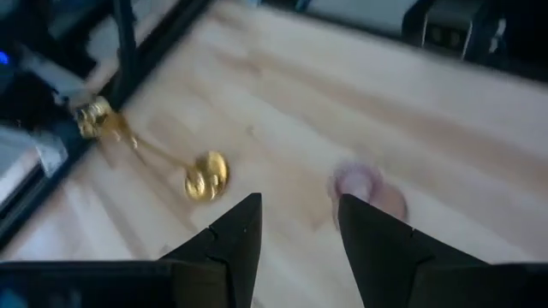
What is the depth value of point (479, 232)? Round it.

22 centimeters

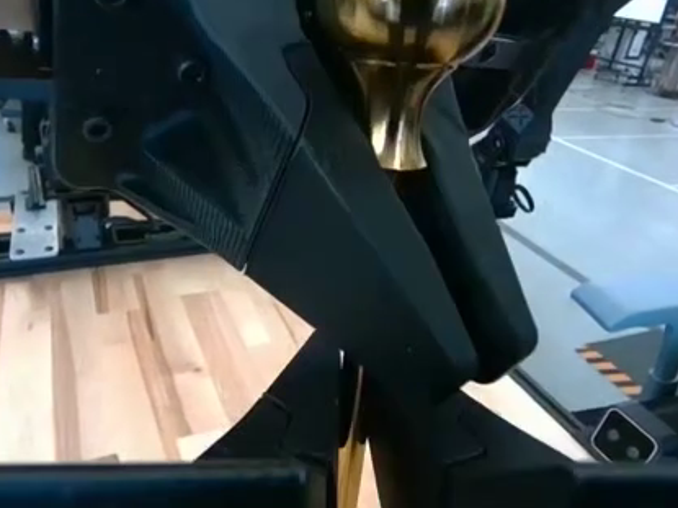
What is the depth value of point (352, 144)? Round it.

7 centimeters

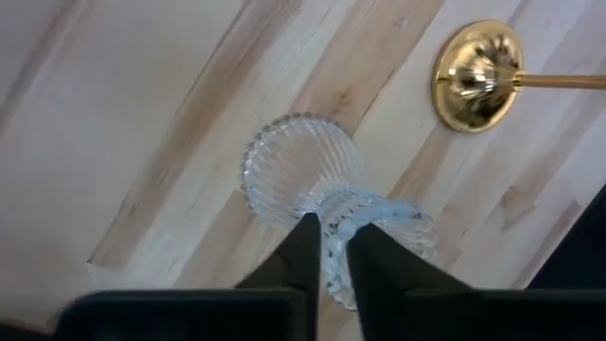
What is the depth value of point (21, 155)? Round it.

13 centimeters

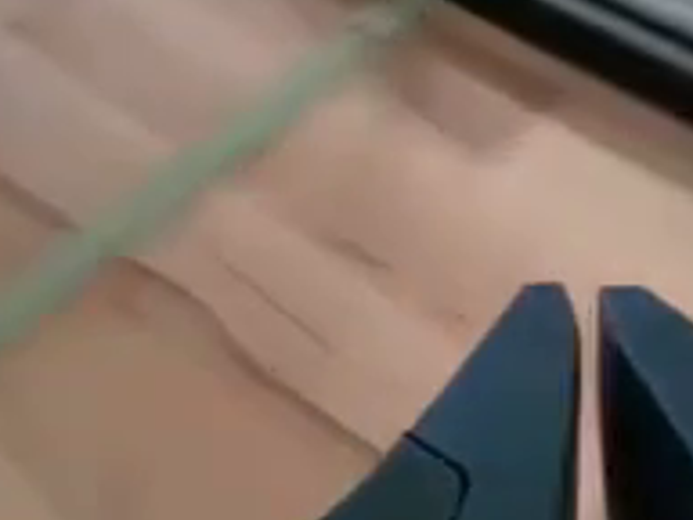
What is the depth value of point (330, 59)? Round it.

36 centimeters

